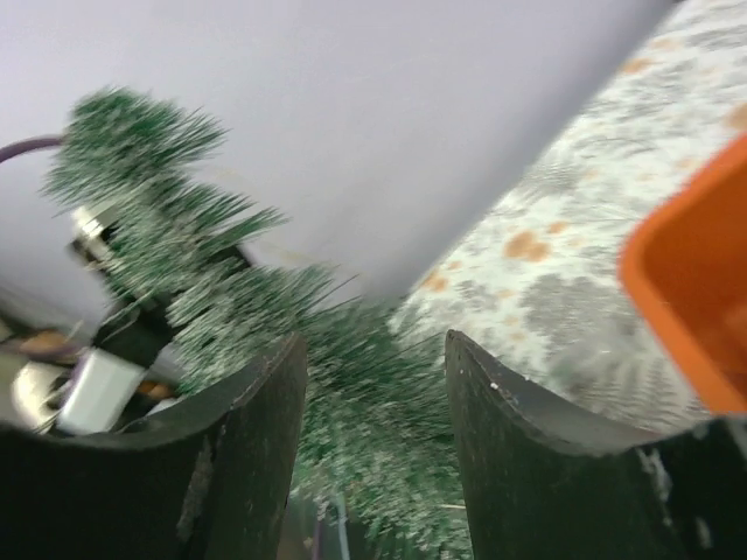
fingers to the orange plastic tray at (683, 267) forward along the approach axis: 5.5 inches
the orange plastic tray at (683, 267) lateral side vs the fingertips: Right
